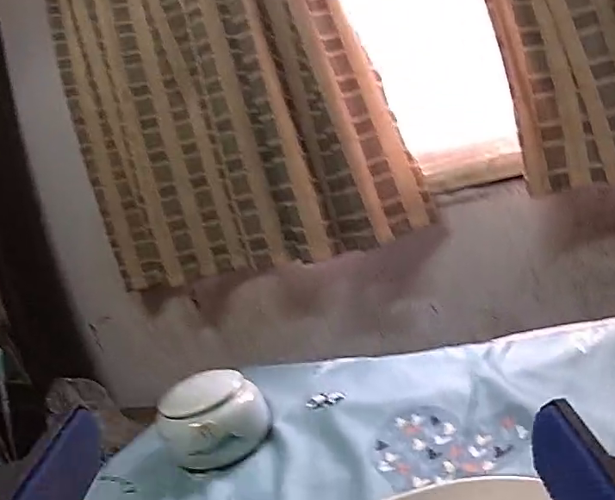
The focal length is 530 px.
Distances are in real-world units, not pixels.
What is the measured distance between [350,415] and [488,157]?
657mm

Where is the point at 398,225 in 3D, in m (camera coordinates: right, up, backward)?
(0.184, 0.050, -1.064)

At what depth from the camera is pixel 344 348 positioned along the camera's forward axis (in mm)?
1278

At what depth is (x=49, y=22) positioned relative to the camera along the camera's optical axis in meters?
1.310

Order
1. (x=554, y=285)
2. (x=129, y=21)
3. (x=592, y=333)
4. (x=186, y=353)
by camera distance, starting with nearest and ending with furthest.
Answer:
(x=592, y=333) → (x=554, y=285) → (x=129, y=21) → (x=186, y=353)

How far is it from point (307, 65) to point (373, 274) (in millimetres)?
485

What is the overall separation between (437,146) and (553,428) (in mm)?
1019

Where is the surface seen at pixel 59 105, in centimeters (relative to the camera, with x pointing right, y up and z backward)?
(-76.7, 44.6, -146.7)

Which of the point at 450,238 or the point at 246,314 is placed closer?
the point at 450,238

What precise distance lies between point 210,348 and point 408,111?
83.8 cm

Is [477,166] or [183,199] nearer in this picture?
[477,166]

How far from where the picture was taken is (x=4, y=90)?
150.3 centimetres

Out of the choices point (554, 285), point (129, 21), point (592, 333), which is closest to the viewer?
point (592, 333)

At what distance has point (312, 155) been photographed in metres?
1.065

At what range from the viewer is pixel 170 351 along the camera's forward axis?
152.5 cm

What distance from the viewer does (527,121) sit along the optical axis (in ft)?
2.813

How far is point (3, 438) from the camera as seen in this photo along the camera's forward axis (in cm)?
167.2

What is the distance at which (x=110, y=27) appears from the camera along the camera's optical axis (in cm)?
121.5

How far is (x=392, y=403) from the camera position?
0.577 meters

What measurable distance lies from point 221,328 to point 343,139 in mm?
657

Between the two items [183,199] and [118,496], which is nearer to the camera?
[118,496]

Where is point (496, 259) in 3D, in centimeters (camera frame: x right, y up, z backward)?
(39.6, -2.0, -106.5)

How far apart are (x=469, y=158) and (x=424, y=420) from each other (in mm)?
657
